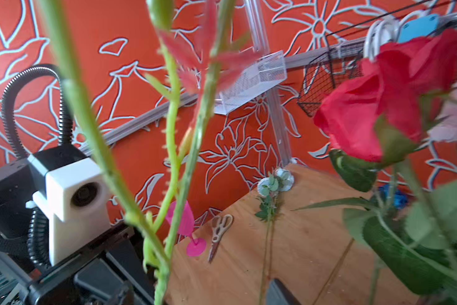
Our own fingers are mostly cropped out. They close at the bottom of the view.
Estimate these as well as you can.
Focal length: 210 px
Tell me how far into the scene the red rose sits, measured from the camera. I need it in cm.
about 12.2 centimetres
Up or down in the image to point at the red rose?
up
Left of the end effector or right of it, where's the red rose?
right
